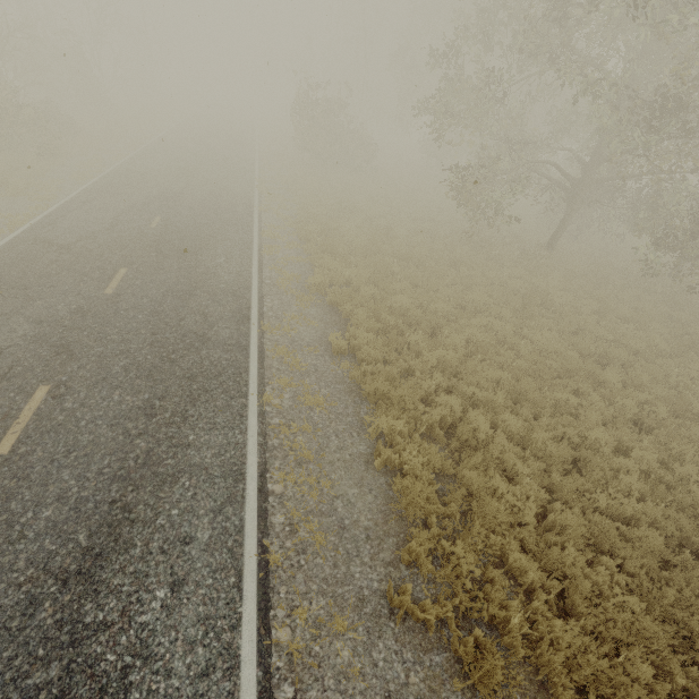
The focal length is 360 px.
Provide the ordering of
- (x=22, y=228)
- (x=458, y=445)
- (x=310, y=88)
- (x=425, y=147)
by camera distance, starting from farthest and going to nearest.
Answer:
(x=425, y=147) > (x=310, y=88) > (x=22, y=228) > (x=458, y=445)

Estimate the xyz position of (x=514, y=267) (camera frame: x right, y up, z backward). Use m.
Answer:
(7.31, 3.61, -15.85)

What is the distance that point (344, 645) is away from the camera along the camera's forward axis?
14.8 ft

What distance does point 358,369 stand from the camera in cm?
882

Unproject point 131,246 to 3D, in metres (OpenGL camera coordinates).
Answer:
(-6.98, 3.32, -11.72)

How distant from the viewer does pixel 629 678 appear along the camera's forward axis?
464 cm

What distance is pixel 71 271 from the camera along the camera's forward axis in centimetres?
998

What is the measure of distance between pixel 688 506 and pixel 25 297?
588 inches

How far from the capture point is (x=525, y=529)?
597 cm

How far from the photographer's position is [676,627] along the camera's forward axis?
16.6 ft

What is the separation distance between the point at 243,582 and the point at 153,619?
40.0 inches

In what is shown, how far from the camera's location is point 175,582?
4590 mm

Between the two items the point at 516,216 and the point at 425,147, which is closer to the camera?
the point at 516,216

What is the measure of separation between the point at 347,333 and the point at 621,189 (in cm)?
1680

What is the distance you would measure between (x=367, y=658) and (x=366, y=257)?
43.2 ft

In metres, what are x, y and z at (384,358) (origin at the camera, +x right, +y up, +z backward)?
(0.92, -0.23, -9.40)

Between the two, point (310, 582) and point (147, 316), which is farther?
point (147, 316)

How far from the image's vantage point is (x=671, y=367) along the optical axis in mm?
10746

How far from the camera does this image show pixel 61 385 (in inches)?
265

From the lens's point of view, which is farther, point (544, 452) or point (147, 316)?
point (147, 316)

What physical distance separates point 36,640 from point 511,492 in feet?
22.6

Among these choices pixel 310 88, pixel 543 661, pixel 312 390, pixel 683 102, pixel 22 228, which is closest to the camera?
pixel 543 661
